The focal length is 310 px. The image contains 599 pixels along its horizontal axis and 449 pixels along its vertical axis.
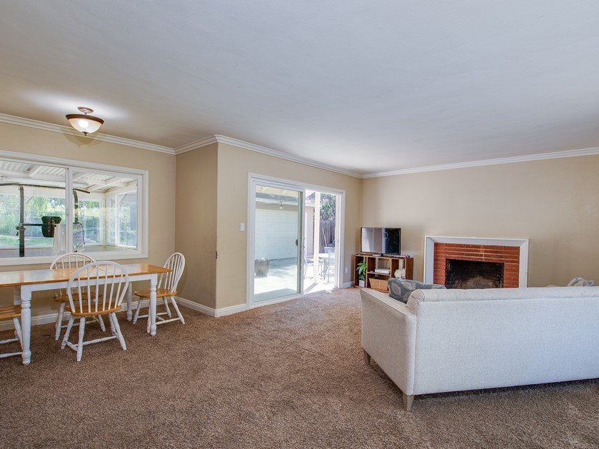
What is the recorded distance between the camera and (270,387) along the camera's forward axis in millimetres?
2385

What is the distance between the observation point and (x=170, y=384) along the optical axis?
243cm

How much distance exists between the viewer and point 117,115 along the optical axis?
357 centimetres

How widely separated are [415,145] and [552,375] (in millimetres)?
3165

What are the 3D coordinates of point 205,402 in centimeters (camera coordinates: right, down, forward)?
(-66, 126, 218)

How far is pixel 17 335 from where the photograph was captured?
3129mm

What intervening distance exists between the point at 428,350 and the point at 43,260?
14.7 ft

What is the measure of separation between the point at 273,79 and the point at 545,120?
9.65 ft

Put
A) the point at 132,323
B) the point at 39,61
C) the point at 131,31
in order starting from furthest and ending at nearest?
the point at 132,323
the point at 39,61
the point at 131,31

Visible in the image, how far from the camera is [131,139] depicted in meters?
4.54

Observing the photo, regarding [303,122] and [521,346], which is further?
[303,122]

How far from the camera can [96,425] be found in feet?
6.30

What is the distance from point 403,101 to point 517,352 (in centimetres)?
228

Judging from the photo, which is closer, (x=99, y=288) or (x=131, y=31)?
(x=131, y=31)

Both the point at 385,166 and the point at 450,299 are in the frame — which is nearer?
the point at 450,299

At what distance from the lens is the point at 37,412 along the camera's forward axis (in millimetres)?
2057

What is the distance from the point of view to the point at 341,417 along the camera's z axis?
78.8 inches

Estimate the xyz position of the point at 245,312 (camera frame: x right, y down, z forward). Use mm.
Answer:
(-765, 1265, 4472)

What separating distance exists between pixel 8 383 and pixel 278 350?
7.11 feet

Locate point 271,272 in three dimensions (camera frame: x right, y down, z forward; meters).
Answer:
(-0.45, 0.78, 5.08)

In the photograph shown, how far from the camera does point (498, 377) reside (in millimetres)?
2190

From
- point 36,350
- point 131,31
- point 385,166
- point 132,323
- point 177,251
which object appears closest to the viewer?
point 131,31

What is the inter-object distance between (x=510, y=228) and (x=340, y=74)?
4.21m
